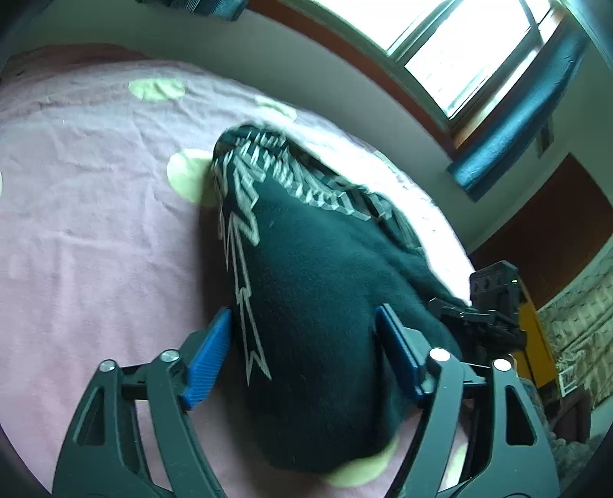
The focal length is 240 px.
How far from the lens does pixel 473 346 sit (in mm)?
147

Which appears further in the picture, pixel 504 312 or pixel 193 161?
pixel 193 161

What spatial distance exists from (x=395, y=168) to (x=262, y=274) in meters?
0.766

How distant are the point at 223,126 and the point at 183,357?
33.5 centimetres

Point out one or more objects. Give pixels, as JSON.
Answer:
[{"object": "pink spotted bedsheet", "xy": [95, 230]}, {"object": "overexposed window", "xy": [460, 50]}]

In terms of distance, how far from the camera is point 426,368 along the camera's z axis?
0.224 feet

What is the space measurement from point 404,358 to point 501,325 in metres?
0.118

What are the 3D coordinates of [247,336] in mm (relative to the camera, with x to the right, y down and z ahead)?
(-28, 42, 106)

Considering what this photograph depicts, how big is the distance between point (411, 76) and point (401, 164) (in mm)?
403

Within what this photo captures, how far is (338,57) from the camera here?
56.1 cm

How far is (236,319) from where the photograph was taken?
0.113m

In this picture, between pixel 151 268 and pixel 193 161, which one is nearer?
pixel 151 268

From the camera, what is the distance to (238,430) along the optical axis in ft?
0.361

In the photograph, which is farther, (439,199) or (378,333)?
(439,199)

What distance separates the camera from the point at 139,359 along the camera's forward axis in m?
0.103

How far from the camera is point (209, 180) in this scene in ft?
0.761

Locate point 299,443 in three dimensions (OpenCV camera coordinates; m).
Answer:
(-0.003, 0.085, 0.077)

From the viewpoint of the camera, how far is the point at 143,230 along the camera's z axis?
15.5cm
